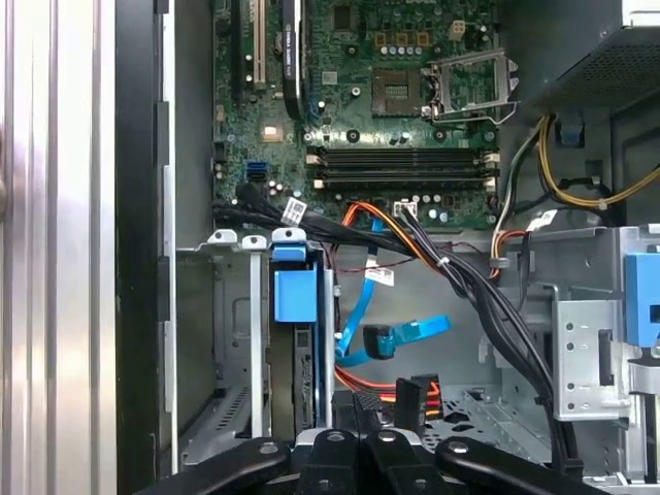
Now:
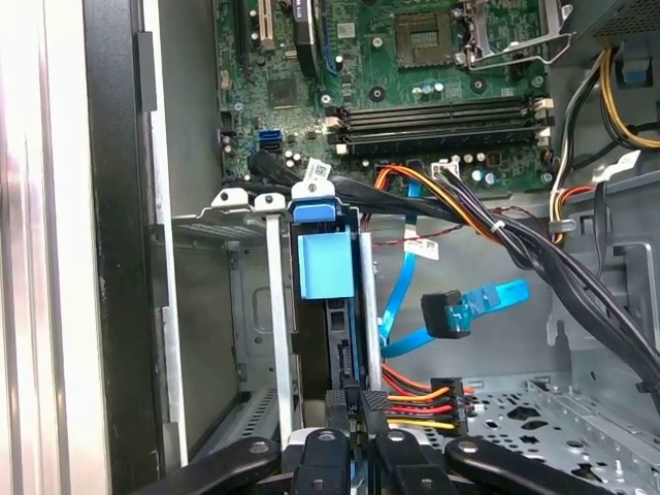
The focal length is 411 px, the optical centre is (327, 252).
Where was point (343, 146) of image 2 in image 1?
[320, 182]
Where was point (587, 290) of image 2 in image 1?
[506, 321]
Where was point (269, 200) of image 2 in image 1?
[254, 241]
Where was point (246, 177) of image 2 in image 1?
[234, 202]
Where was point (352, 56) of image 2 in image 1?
[333, 101]
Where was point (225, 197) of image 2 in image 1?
[219, 236]
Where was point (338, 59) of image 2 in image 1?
[321, 104]
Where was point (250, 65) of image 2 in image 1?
[243, 102]
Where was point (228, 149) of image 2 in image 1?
[219, 175]
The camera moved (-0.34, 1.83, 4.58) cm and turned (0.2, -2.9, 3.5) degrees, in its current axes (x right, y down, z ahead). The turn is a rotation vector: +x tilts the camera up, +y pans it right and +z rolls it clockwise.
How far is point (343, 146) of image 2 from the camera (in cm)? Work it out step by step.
Match in image 1: (320, 182)
Lens distortion: small
With the camera's turn undone = (320, 182) rotated by (-0.2, 2.9, -3.5) degrees = (337, 183)
Shift in y = 183 - 146 = 37 px
Pixels from centre = 183 - 252 = -69 px
Depth = (focal length * move down - pixels from centre * move ahead) / shift = (411 * 1.83 - (-69) * 4.58) / 37 = (752.13 - (-316.02)) / 37 = 1068.15 / 37 = 28.9 cm
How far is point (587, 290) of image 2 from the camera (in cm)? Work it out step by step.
Match in image 1: (506, 321)
Lens distortion: small
With the camera's turn undone = (506, 321) rotated by (-0.2, 2.9, -3.5) degrees = (535, 312)
Shift in x = 535 - 587 = -52 px
Pixels from centre = 535 - 327 = 208 px
Depth = (focal length * move right - pixels from centre * move ahead) / shift = (411 * (-0.34) - 208 * 4.58) / (-52) = (-139.74 - 952.64) / (-52) = -1092.38 / (-52) = 21.0 cm
